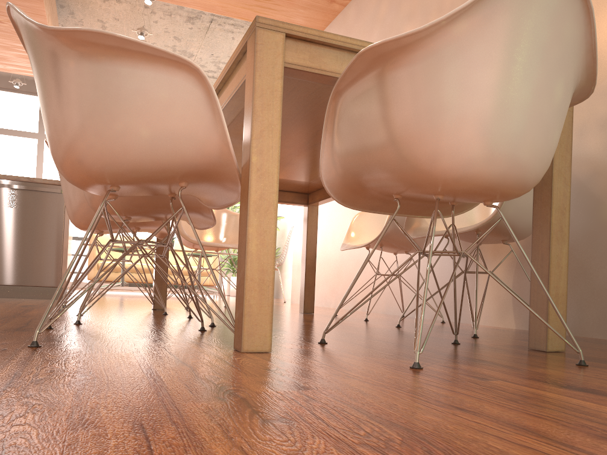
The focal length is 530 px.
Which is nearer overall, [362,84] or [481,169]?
[481,169]

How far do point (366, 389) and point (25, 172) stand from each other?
906cm

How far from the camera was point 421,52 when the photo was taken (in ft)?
4.03

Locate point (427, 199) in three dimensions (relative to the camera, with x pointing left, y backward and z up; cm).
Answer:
(-34, -149, 8)

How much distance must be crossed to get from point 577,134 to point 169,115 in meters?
2.00

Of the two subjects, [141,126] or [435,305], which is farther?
[435,305]

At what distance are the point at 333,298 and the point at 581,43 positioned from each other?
3.71m

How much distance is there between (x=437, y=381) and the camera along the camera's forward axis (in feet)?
3.13

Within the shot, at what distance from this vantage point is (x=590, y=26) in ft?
4.20

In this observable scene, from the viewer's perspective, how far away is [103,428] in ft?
1.79

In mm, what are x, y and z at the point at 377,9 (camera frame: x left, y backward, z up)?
(-606, -4543, 1771)

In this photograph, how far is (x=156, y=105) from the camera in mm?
1323

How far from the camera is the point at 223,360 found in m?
1.11

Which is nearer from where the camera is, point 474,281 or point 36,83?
point 36,83

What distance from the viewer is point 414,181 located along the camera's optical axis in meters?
1.32

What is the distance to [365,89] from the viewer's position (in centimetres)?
137

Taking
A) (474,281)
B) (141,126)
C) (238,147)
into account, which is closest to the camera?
(141,126)

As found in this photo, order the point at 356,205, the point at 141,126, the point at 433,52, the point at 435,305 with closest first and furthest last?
the point at 433,52 < the point at 141,126 < the point at 356,205 < the point at 435,305

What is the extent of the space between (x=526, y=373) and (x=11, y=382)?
38.2 inches

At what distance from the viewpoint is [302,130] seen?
215 centimetres

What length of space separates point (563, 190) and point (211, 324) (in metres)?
1.30

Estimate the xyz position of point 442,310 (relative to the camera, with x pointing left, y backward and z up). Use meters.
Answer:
(-0.88, -3.32, -0.52)

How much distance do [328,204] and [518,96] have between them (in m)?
3.91
